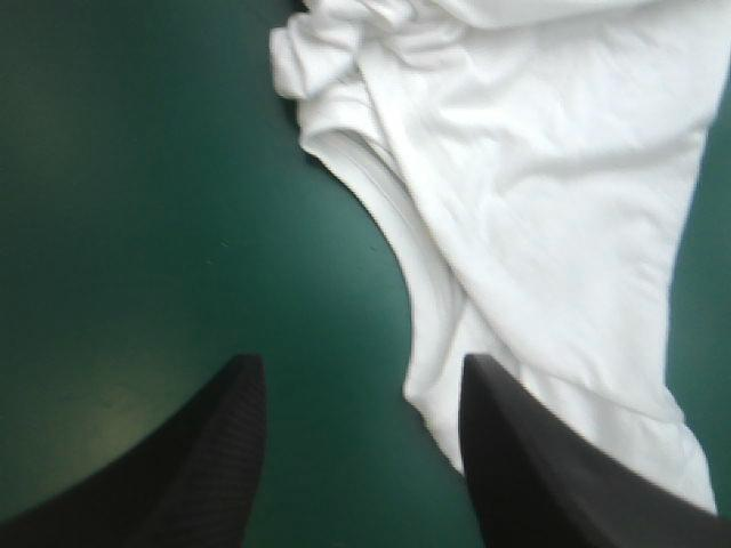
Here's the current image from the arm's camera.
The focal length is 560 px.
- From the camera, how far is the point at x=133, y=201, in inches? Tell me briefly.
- Approximately 13 in.
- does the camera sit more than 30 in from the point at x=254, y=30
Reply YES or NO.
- NO
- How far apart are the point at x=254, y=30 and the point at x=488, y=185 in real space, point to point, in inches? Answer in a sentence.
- I get 7 in.
